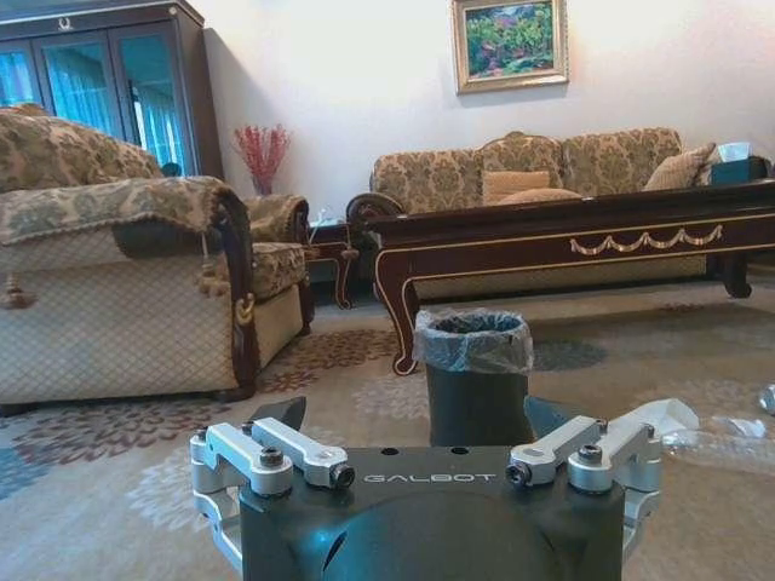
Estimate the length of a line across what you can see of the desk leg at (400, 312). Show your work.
Physical size ~ 38.4 cm
Edges: (388, 253), (413, 369)
Size in pixels = sqrt((413 - 388)**2 + (369 - 253)**2) = 119 px
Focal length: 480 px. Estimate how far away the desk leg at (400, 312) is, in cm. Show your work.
Depth = focal length * physical size / size in pixels = 480 * 38.4 / 119 = 154.9 cm
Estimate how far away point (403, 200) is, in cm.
322.1
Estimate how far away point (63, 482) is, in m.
1.043
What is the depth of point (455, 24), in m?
3.363
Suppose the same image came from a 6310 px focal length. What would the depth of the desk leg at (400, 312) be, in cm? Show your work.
Depth = focal length * physical size / size in pixels = 6310 * 38.4 / 119 = 2036.2 cm
